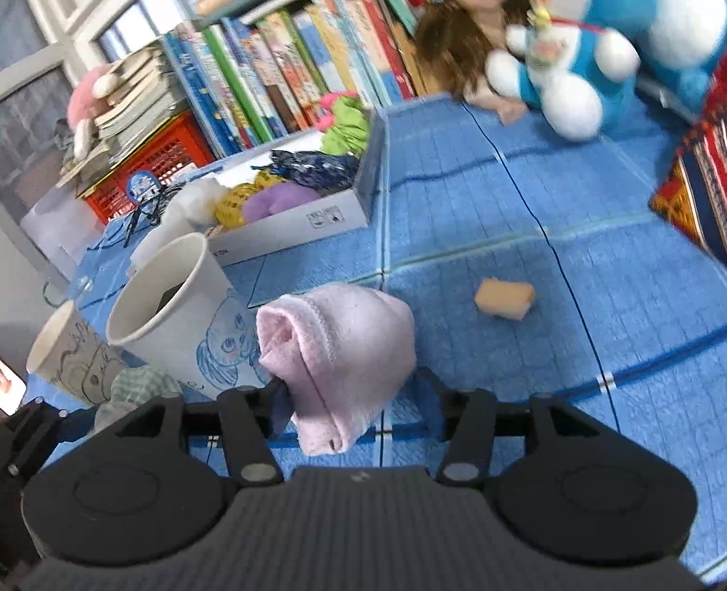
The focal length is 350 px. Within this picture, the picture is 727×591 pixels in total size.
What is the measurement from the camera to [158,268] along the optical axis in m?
0.184

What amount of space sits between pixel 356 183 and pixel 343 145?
11.6cm

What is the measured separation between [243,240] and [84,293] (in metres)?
0.453

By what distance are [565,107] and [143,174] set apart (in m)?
0.697

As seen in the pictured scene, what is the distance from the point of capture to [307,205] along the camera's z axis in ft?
0.837

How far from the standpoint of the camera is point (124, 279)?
0.417 meters

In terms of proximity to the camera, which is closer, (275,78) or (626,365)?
(626,365)

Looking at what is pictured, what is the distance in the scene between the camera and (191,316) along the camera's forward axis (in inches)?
5.71

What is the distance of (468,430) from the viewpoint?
71mm

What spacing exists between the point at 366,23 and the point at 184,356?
518 mm

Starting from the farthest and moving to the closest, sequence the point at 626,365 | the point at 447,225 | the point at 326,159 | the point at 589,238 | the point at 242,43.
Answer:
the point at 242,43
the point at 326,159
the point at 447,225
the point at 589,238
the point at 626,365

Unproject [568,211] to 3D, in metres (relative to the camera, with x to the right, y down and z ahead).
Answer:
(0.139, -0.056, 0.201)

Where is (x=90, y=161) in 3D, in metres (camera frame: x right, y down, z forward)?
(-0.580, -0.281, 0.524)

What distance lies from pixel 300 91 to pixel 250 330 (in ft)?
1.579

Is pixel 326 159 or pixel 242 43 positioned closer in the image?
pixel 326 159

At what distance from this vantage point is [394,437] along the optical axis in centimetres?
15.2

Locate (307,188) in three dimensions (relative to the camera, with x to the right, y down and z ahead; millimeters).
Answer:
(-48, -93, 290)

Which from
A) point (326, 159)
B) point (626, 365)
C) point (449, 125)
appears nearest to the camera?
point (626, 365)

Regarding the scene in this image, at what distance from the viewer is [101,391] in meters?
0.220

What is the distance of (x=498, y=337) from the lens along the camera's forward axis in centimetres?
16.6

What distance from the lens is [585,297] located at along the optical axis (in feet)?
0.519

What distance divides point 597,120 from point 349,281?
0.745 feet

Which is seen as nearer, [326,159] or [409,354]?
[409,354]
